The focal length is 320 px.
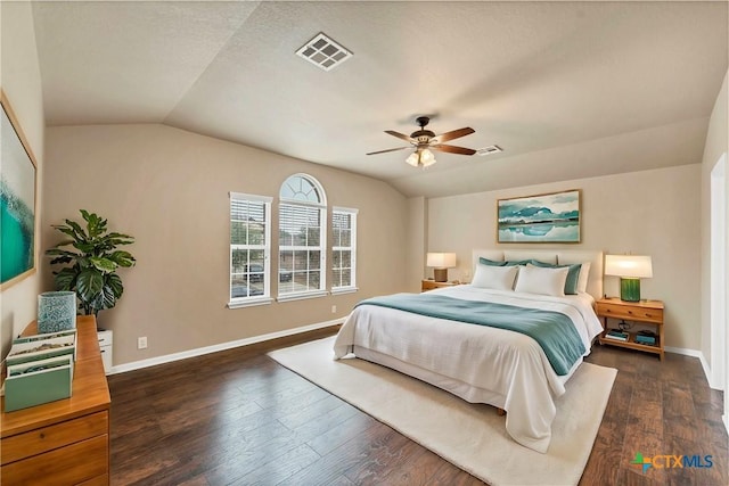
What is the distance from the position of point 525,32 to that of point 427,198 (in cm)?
468

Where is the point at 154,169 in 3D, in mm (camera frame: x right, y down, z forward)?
(-2361, -832, 3570)

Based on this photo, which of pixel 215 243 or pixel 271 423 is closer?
pixel 271 423

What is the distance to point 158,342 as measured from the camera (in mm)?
3576

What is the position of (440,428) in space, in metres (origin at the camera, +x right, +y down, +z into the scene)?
(0.56, 1.38, 2.36)

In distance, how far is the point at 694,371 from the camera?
11.1ft

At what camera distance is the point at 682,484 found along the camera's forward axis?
5.99 feet

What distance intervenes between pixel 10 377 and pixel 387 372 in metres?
2.79

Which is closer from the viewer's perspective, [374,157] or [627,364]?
[627,364]

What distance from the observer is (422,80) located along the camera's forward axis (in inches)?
102

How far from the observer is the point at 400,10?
72.6 inches

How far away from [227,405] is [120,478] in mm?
876

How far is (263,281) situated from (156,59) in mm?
2993

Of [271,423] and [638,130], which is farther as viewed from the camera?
[638,130]

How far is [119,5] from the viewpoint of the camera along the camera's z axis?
1.67 m

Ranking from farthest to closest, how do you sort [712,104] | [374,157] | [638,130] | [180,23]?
[374,157], [638,130], [712,104], [180,23]

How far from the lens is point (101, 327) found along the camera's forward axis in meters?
3.27

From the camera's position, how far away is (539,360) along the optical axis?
94.3 inches

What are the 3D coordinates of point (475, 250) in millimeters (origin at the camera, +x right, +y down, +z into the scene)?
(2001, 144, 5727)

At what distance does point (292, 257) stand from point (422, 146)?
2.70m

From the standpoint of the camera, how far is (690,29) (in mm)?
1944

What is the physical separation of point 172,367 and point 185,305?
0.68 m

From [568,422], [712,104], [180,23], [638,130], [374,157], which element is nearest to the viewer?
[180,23]
